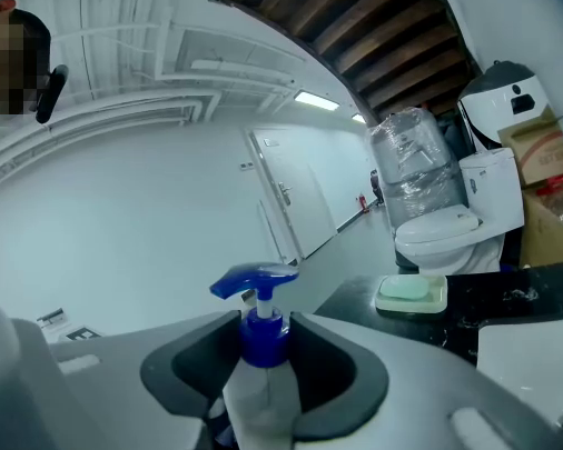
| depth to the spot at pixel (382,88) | 4.4 feet |
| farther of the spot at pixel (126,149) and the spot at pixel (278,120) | the spot at pixel (278,120) |
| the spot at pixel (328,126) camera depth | 11.9 feet |
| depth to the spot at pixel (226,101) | 6.4 feet |
